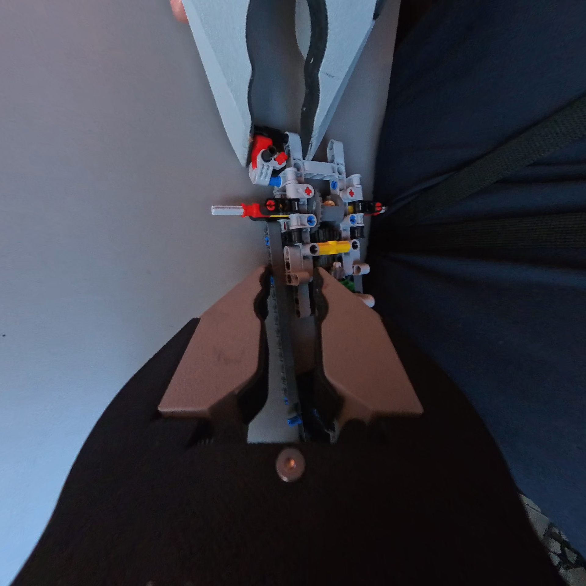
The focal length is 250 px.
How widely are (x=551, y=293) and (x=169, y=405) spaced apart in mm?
160

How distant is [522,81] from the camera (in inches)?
4.97

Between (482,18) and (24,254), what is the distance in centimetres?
26.5

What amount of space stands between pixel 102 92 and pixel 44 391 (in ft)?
0.425

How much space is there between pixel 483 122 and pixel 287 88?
0.117 m

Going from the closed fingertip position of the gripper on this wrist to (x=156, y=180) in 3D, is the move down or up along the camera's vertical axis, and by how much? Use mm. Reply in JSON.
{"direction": "up", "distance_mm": 40}

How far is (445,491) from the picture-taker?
0.151 feet

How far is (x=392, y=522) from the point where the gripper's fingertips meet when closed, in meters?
0.124

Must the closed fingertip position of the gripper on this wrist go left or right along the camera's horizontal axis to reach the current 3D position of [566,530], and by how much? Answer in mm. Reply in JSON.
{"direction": "right", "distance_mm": 139}

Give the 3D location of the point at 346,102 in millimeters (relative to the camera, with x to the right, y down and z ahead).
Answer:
(40, -142, 183)

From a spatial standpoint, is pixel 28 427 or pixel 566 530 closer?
pixel 28 427

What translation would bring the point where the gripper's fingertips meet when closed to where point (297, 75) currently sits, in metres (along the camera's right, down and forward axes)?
(0.003, -0.125, 0.007)

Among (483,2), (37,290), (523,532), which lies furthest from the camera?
(483,2)

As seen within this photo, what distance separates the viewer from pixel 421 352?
3.14 inches

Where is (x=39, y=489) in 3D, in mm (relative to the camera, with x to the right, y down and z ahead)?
(-105, 82, 102)

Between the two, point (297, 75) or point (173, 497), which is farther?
point (297, 75)

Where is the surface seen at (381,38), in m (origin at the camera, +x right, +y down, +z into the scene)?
(0.072, -0.206, 0.199)

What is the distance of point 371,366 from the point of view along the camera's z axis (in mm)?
75

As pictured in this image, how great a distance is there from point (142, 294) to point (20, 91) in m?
0.087

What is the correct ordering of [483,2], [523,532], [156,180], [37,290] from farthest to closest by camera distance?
[483,2]
[156,180]
[37,290]
[523,532]

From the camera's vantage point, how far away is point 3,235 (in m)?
0.093

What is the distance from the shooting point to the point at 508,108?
0.130 metres

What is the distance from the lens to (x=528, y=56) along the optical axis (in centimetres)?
12.4

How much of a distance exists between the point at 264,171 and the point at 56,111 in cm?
8.7

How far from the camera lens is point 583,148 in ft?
0.364

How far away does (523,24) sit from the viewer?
4.94 inches
